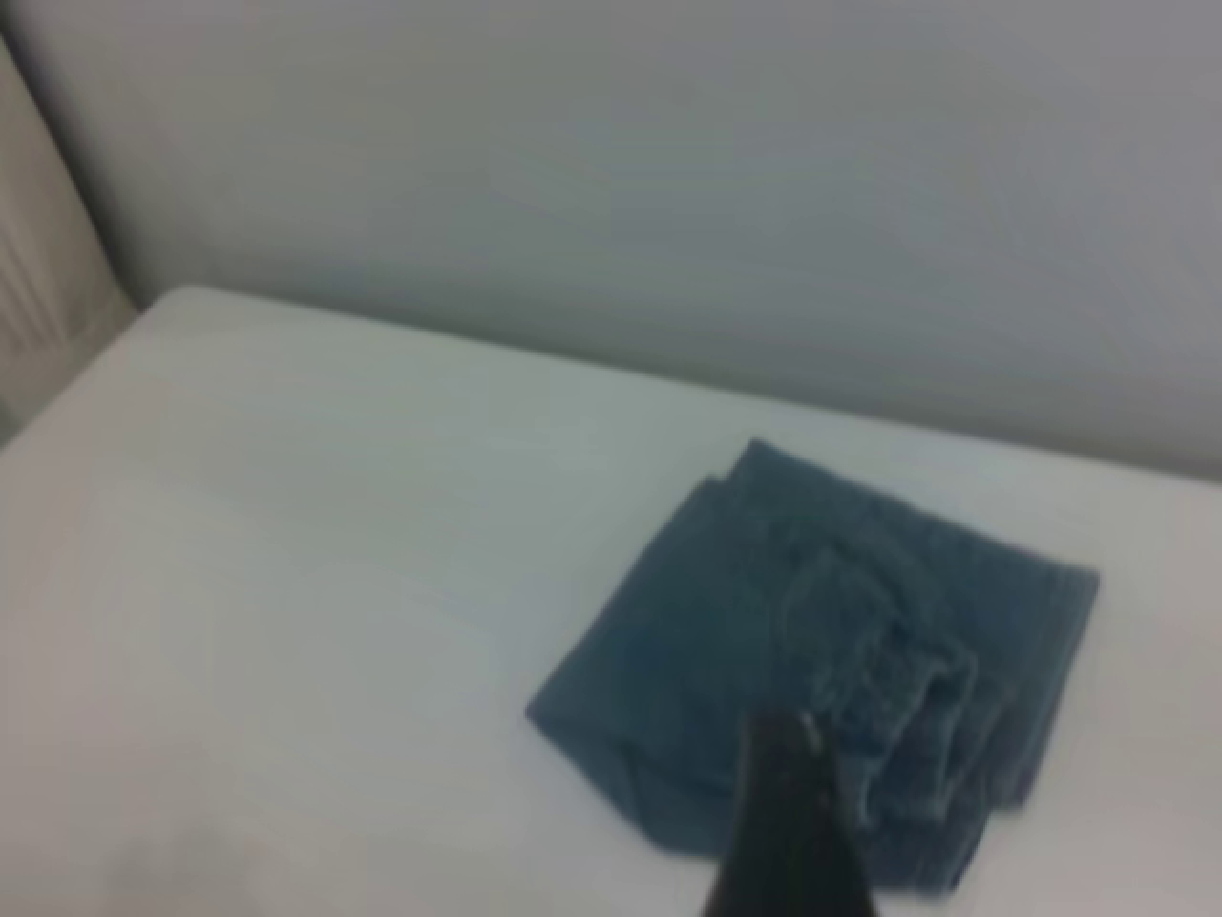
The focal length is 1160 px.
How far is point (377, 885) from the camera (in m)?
0.682
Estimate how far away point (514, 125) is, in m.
0.882
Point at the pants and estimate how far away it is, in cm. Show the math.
Location: (764, 652)
Edges: (608, 604), (1037, 772)
Size in pixels = √((1037 - 608)² + (772 - 604)²) = 461 px
Physical size ≈ 27.2 cm
Depth = focal length · physical size / size in pixels = 1160 · 27.2 / 461 = 68.4 cm
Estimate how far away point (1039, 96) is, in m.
0.727
